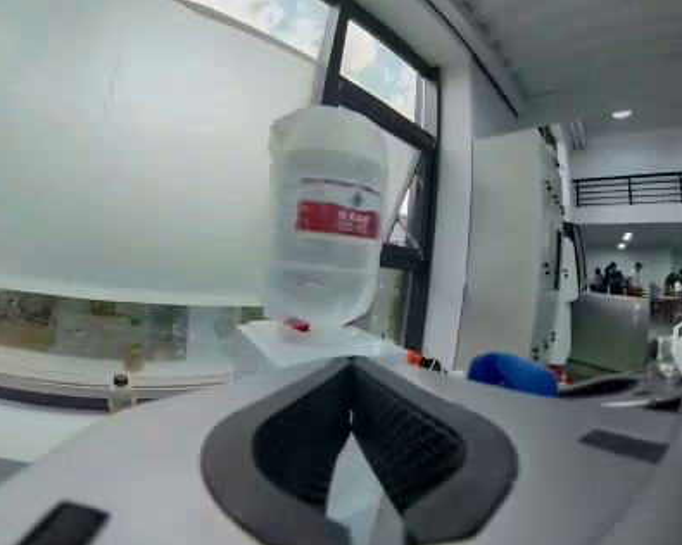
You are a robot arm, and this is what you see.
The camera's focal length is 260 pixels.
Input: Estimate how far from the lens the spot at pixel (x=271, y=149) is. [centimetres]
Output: About 47.2cm.
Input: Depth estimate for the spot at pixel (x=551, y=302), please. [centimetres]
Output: About 137.9cm.
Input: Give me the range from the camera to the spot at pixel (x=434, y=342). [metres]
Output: About 1.582m.
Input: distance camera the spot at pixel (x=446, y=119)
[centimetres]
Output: About 153.2cm.
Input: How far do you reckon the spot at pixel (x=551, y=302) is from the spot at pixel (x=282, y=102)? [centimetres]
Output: About 190.9cm.
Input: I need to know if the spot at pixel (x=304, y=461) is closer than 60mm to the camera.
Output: No.
